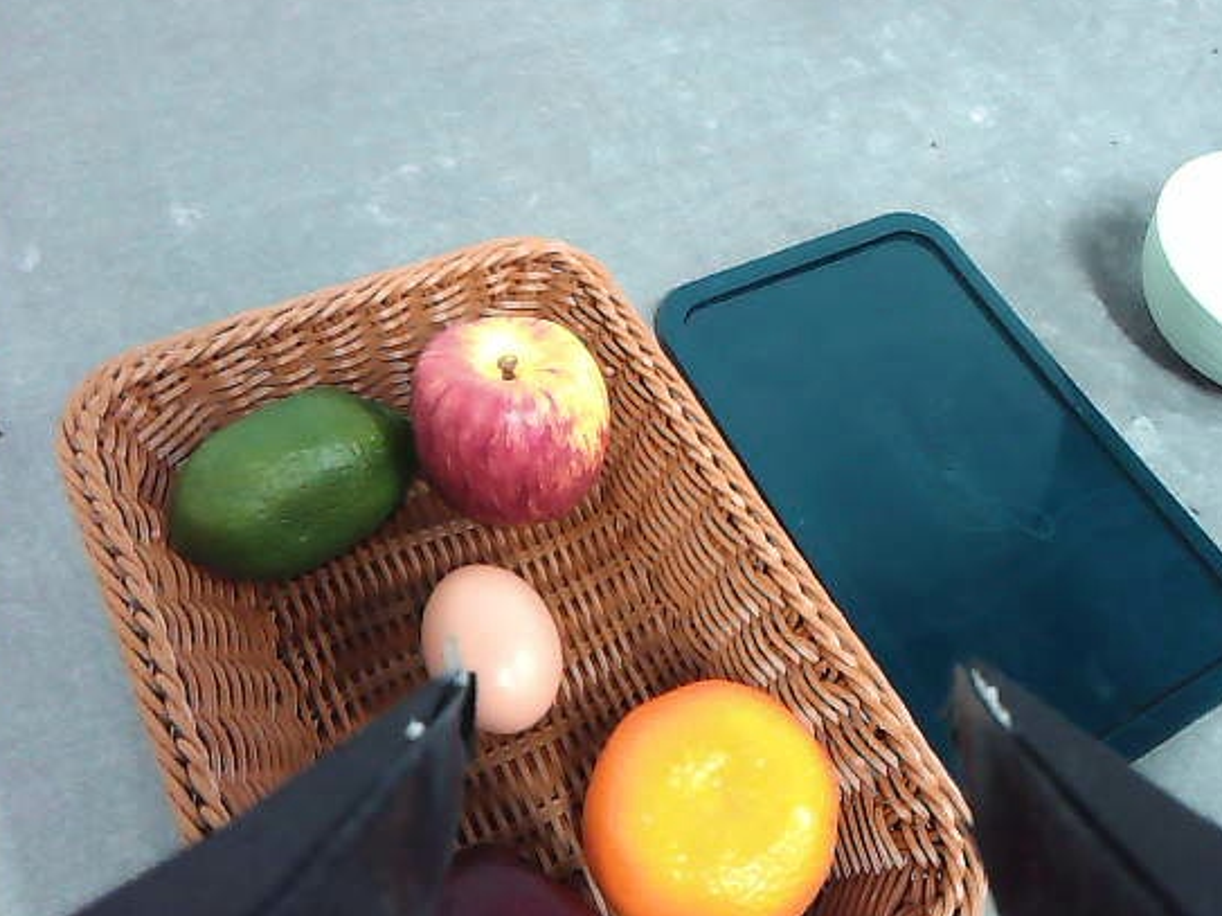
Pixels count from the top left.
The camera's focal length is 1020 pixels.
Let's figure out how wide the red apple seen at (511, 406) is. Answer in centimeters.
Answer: 6.7 centimetres
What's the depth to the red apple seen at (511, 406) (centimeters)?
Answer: 34.5 centimetres
